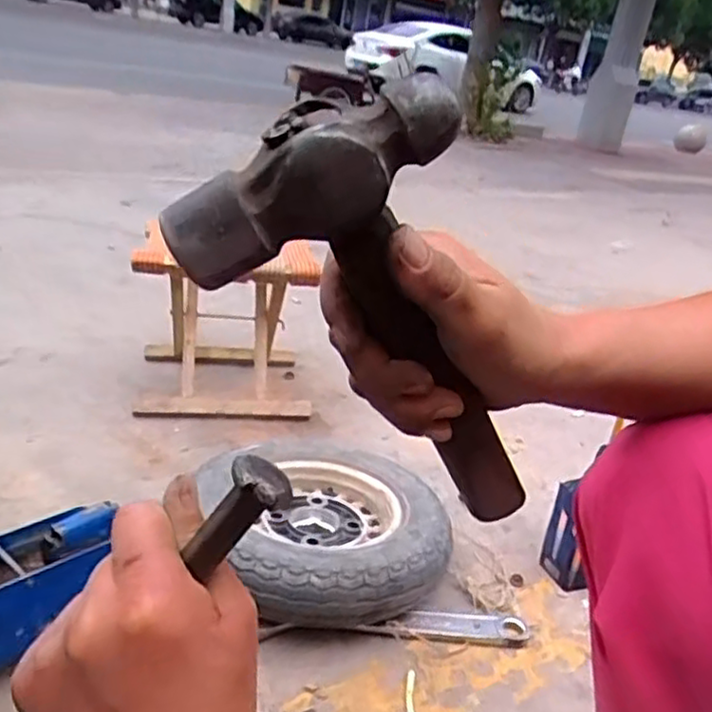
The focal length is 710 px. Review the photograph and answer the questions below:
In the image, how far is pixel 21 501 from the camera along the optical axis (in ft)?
3.086

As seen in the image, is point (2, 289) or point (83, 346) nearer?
point (83, 346)

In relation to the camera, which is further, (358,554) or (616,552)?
(358,554)

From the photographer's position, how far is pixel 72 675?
0.238 m

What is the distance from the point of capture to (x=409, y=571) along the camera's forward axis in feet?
2.610

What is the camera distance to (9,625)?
65.2 centimetres

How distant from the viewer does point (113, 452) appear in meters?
1.094

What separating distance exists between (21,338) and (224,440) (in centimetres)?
52.0

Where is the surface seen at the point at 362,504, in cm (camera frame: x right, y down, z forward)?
(0.8, 20.1, 95.7)

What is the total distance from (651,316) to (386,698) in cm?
51.3

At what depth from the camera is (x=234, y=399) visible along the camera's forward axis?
122.0 centimetres

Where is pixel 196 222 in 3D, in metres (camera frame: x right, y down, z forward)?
(-0.055, -0.046, 0.243)

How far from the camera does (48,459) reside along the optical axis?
104.7 centimetres

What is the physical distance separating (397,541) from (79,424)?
2.000ft

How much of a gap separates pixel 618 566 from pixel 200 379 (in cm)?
109.8

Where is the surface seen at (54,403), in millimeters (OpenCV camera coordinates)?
(-512, 81, 1203)

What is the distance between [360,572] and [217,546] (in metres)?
0.527

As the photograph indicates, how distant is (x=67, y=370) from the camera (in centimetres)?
131.3

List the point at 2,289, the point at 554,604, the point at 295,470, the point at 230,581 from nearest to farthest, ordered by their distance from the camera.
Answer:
the point at 230,581
the point at 554,604
the point at 295,470
the point at 2,289

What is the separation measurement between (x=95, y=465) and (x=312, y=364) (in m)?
0.479

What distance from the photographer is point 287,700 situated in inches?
27.52

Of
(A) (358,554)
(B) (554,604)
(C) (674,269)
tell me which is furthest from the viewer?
(C) (674,269)

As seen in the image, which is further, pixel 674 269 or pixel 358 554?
pixel 674 269
